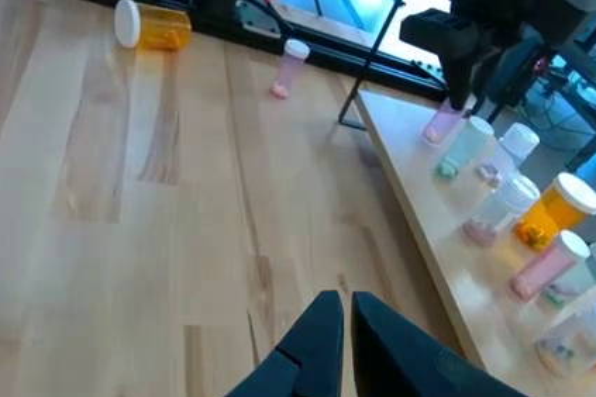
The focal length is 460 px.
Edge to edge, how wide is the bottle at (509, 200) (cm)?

My estimate is 3.1 centimetres.

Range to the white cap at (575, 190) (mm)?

The white cap at (575, 190) sits about 397 millimetres away.

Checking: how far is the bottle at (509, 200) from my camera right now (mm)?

Depth: 385 millimetres.

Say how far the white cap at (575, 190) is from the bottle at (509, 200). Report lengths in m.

My estimate is 0.066 metres.

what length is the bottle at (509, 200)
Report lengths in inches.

close to 2.7 inches

